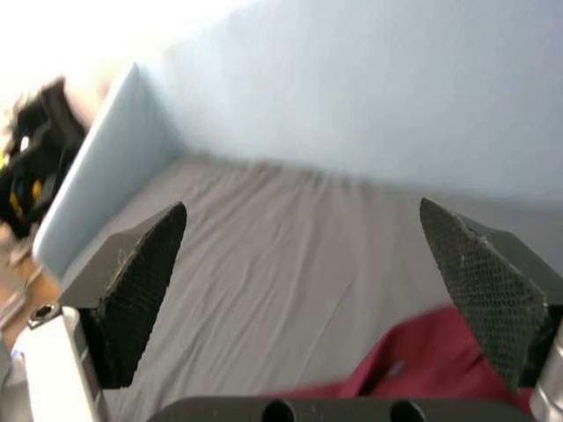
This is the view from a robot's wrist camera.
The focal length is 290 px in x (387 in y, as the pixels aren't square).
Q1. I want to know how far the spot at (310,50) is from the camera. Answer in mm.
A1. It's roughly 595 millimeters from the lens.

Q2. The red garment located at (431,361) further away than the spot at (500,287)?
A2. Yes.

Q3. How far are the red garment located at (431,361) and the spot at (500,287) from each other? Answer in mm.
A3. Just about 250 millimeters.

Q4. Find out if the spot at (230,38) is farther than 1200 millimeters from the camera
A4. No.

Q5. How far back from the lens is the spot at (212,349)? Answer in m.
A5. 0.483 meters or so.

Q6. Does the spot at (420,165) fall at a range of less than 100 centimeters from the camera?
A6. Yes.

